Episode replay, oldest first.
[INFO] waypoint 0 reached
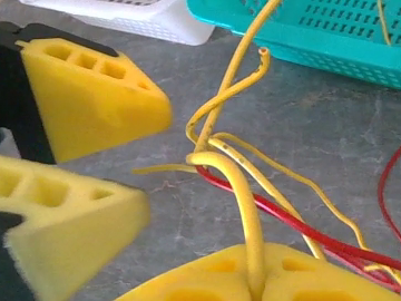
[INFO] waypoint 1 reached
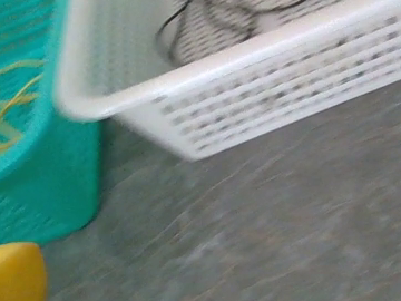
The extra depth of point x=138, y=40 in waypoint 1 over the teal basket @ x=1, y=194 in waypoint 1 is 4.1 in.
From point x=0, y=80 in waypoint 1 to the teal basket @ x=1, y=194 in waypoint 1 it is 11.8 in.
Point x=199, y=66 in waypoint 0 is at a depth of 18.0 in.
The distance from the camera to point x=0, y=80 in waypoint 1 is 20.4 in.
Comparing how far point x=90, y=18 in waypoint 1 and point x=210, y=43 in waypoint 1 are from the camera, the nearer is point x=90, y=18 in waypoint 1.
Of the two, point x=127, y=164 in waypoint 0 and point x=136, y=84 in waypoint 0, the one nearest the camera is point x=136, y=84 in waypoint 0.
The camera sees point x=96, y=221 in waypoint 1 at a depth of 13.0 in.
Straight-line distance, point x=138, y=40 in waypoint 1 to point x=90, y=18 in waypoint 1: 2.4 in.
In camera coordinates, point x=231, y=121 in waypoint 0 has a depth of 16.2 in.
